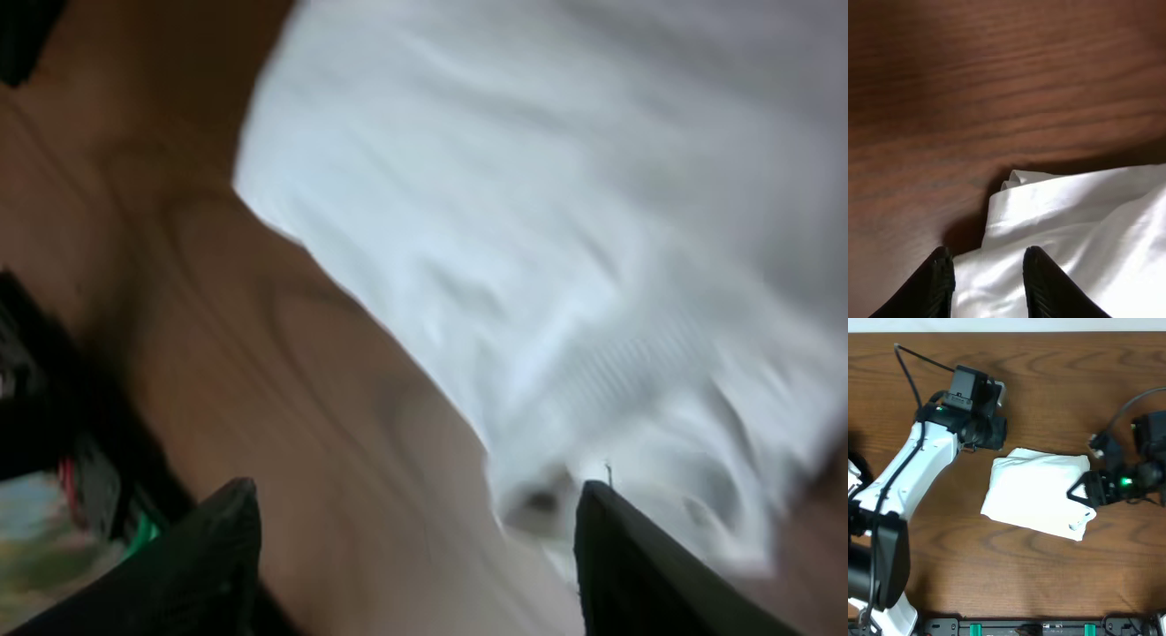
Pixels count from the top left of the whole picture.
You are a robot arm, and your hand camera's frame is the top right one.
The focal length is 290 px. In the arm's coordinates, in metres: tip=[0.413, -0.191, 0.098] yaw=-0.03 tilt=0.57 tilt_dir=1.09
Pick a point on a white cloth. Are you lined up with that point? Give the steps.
White cloth: pixel (1129, 230)
Going straight down, the gripper lands at: (946, 215)
Gap right in the picture ≈ 0.105 m
Gap up in the picture ≈ -0.006 m
Picture right, in the arm's axes = (cos(yaw), sin(yaw)) = (cos(-0.03), sin(-0.03)) = (1.000, -0.030)
Picture up, in the arm's axes = (-sin(yaw), cos(yaw)) = (0.030, 1.000)
Move = gap right × picture right + gap up × picture up = 0.105 × (1.000, -0.030) + (-0.006) × (0.030, 1.000) = (0.105, -0.009) m
Target = tip + move = (0.413, -0.191) + (0.105, -0.009) = (0.518, -0.200) m
Length of the move = √(0.105² + (-0.009)²) = 0.105 m
Lined up (within 0.02 m)? 0.105 ≥ 0.02, so no
